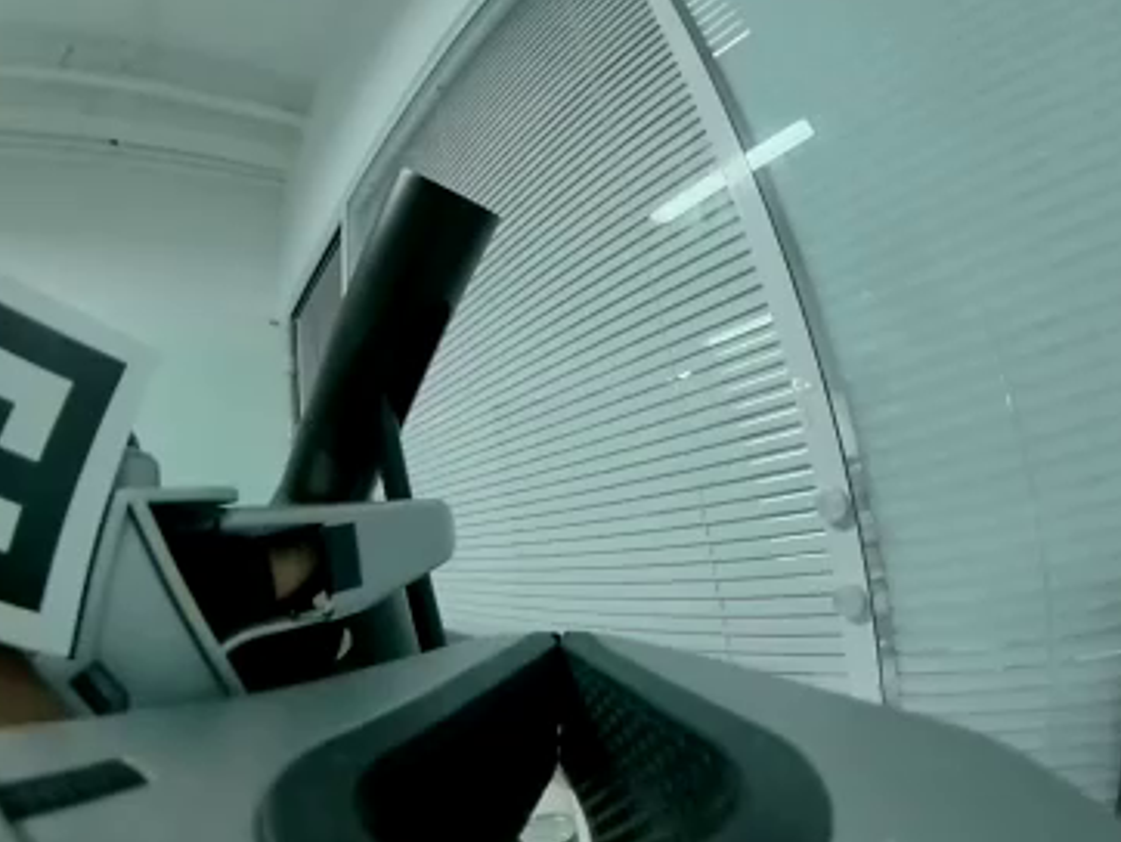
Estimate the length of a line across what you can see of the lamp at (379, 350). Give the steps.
Actual size ≈ 4.3 cm
Edges: (333, 329), (426, 372)
Apparent size = √((426 − 333)² + (372 − 329)²) = 102 px
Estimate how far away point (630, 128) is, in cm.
61.9
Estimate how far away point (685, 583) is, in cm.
55.5
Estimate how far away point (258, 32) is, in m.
1.61
